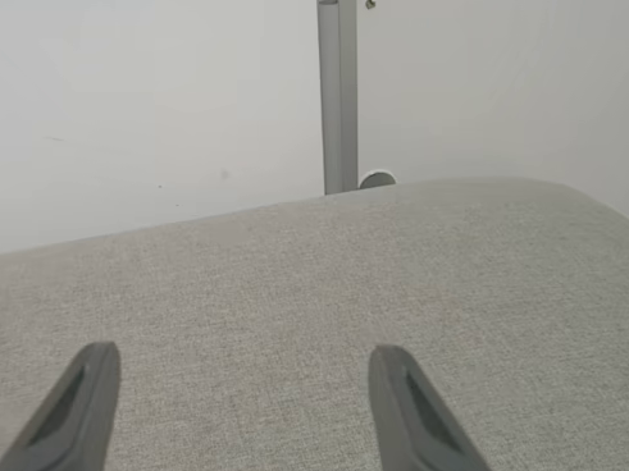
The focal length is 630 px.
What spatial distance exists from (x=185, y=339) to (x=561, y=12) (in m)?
0.549

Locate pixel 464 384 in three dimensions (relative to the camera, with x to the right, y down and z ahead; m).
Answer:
(0.065, 0.066, 0.287)

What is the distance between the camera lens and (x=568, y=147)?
0.754 m

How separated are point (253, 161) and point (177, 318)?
0.309m

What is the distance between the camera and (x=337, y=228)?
41.3 centimetres

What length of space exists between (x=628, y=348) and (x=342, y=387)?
0.138 m

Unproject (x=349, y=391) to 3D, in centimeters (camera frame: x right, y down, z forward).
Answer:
(1.5, 6.9, 28.1)

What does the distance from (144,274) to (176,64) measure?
0.250 metres

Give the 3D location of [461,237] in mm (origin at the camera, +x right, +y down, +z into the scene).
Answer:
(89, 2, 402)

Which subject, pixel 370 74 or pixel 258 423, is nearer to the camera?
pixel 258 423

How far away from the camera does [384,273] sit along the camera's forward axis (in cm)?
36.4

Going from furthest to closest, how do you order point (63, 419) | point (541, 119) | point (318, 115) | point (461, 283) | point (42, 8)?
point (541, 119)
point (318, 115)
point (42, 8)
point (461, 283)
point (63, 419)

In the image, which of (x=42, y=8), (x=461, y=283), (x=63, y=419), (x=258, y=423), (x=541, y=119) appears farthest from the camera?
(x=541, y=119)

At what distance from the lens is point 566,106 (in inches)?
28.65

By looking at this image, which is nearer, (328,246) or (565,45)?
(328,246)

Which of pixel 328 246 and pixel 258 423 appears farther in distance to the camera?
pixel 328 246

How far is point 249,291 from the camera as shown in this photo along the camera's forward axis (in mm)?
347

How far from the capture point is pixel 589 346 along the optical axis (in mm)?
314

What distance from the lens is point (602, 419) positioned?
0.272 m

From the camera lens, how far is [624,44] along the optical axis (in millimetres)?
710

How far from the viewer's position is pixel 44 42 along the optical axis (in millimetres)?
504

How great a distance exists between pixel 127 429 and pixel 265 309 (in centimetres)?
10.1

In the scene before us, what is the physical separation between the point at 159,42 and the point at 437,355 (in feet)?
1.215
